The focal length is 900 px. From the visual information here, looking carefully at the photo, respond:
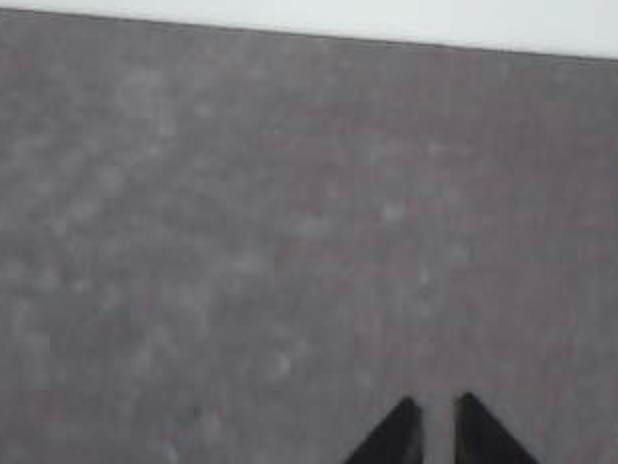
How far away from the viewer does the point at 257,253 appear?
45.9 centimetres

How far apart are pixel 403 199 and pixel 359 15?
0.265m

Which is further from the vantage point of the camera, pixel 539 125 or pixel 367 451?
pixel 539 125

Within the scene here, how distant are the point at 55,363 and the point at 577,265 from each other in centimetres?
24.7

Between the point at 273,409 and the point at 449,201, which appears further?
the point at 449,201

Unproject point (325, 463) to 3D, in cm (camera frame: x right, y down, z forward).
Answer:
(0.6, 8.5, 33.5)

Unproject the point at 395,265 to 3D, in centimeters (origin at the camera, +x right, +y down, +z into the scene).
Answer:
(4.3, 1.7, 44.7)

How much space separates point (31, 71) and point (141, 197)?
20.8 centimetres

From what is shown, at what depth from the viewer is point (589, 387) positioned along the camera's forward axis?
14.43 inches

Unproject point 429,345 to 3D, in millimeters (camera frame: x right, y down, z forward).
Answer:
(52, 50, 393)

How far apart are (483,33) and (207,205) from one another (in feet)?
1.037

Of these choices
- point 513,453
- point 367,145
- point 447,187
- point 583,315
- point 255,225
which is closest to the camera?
point 513,453

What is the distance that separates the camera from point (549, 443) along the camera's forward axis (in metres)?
0.340

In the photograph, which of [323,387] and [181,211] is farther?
[181,211]

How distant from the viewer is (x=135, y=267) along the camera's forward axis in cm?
45.1

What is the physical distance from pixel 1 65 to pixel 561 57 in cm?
42.0

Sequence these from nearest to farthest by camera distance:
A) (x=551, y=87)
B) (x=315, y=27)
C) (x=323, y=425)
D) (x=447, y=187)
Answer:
1. (x=323, y=425)
2. (x=447, y=187)
3. (x=551, y=87)
4. (x=315, y=27)

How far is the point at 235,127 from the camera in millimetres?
589

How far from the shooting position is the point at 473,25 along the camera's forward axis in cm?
70.5

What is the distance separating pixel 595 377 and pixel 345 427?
109 mm

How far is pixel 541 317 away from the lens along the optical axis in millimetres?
409

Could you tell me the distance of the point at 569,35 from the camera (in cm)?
69.2

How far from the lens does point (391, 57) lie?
0.700 meters
